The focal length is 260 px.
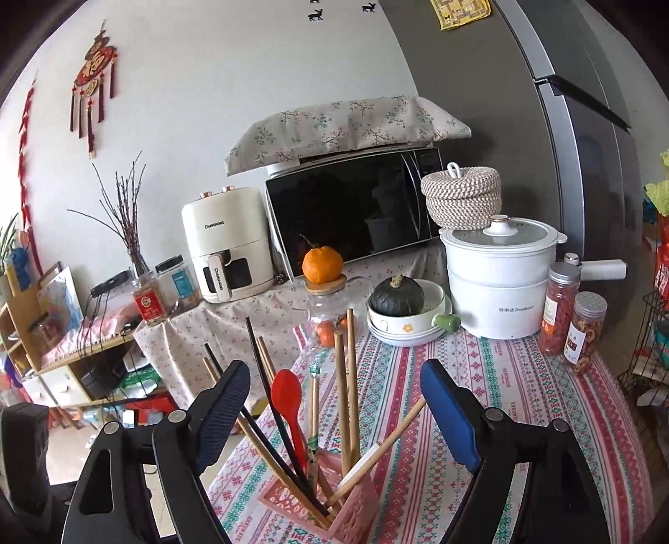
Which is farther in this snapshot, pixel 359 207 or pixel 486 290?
pixel 359 207

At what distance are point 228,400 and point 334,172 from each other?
0.559 m

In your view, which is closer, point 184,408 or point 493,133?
point 493,133

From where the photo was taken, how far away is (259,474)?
279 millimetres

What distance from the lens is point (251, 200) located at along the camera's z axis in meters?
0.626

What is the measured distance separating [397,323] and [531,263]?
0.248 meters

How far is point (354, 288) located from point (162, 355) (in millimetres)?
611

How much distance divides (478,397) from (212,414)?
361mm

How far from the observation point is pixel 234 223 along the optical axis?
0.601m

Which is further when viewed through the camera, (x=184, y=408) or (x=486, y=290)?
(x=184, y=408)

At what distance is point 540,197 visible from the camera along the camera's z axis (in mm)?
461

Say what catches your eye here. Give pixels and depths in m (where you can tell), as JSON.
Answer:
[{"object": "red spoon", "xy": [287, 398], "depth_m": 0.200}, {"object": "pink perforated holder", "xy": [335, 515]}, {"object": "squash", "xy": [397, 297], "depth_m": 0.451}, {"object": "white cooker", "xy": [498, 285], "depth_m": 0.347}]

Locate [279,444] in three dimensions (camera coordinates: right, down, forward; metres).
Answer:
(-0.083, 0.219, 0.326)

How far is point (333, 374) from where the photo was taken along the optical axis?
449mm

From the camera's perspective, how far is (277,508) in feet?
0.500

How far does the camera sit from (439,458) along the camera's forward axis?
25.0 cm

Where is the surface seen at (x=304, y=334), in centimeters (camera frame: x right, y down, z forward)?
(-8.5, 10.4, 67.2)

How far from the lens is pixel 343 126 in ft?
1.601
